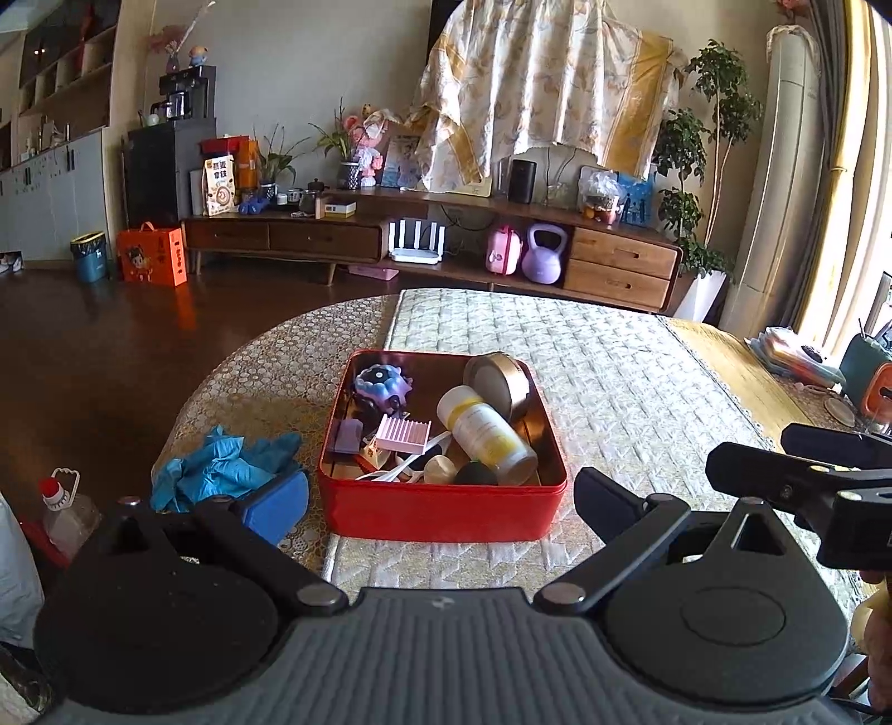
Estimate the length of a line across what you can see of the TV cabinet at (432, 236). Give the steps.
Real size ≈ 37.1 cm
Edge pixels: (429, 275), (436, 194)
Size in pixels = √((436 - 429)² + (275 - 194)²) = 81 px
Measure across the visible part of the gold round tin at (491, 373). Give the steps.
Real size ≈ 6.7 cm
Edge pixels: (473, 357), (525, 402)
Size in pixels = √((525 - 473)² + (402 - 357)²) = 69 px
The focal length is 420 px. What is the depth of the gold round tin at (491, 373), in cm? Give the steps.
Depth = focal length · real size / size in pixels = 420 · 6.7 / 69 = 40.8 cm
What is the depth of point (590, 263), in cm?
169.8
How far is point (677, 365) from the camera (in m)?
0.592
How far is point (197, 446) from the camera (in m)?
0.360
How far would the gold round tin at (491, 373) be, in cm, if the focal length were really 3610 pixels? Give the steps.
Depth = focal length · real size / size in pixels = 3610 · 6.7 / 69 = 350.5 cm
